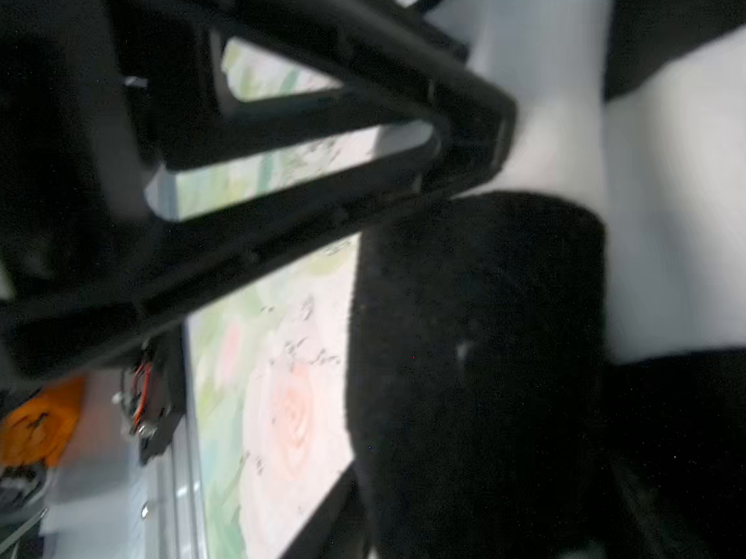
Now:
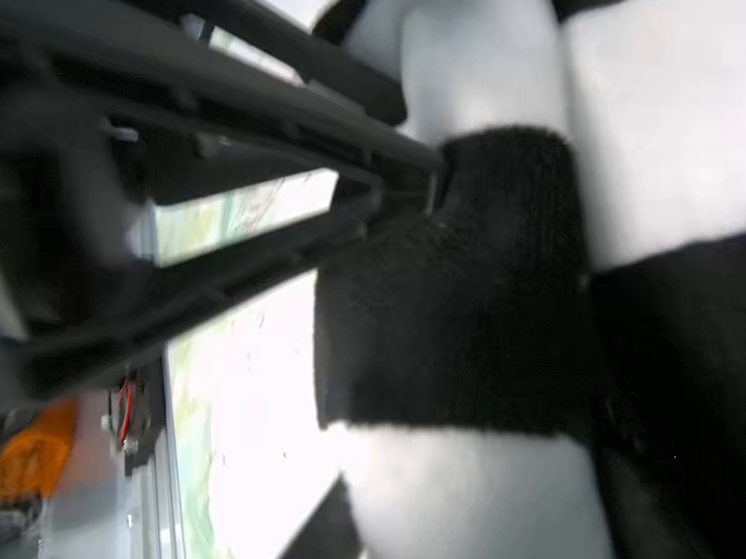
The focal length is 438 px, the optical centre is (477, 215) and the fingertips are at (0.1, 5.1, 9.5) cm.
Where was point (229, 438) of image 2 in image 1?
[264, 442]
